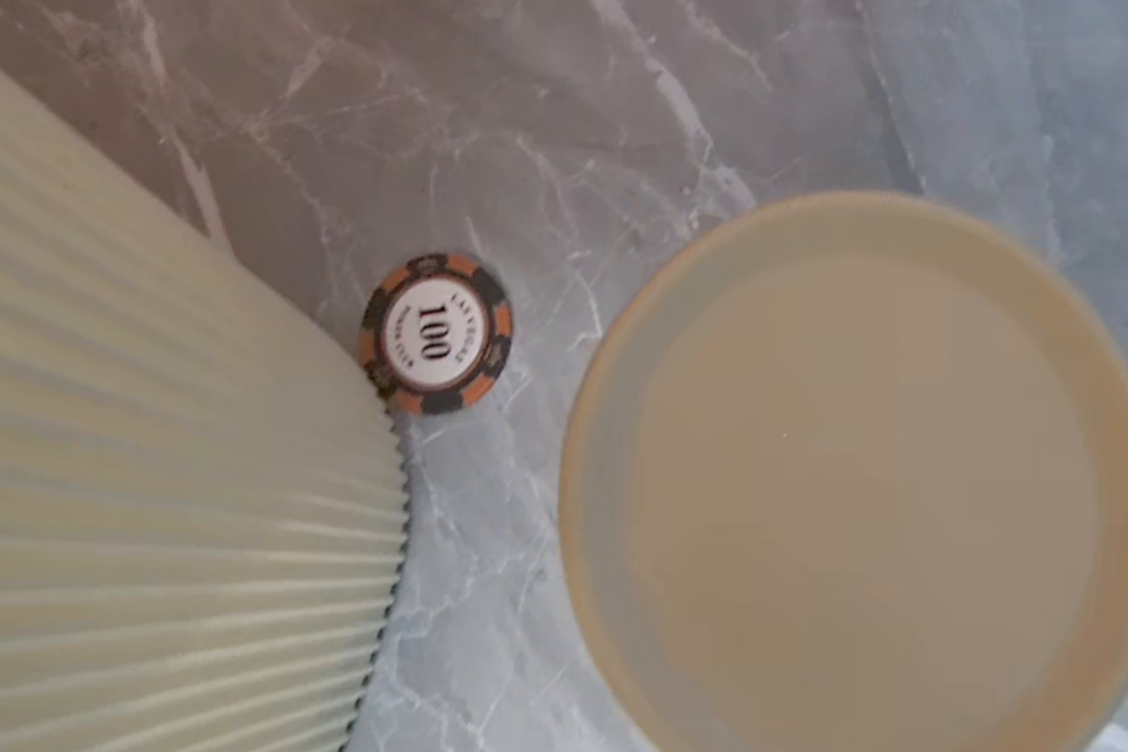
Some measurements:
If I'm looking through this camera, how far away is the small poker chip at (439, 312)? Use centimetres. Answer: 26.2 centimetres
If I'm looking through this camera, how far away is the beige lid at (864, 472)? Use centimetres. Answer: 13.5 centimetres
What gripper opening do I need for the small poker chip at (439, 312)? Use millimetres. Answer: 40 millimetres
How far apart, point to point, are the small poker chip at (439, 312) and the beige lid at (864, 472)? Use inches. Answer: 6.2 inches
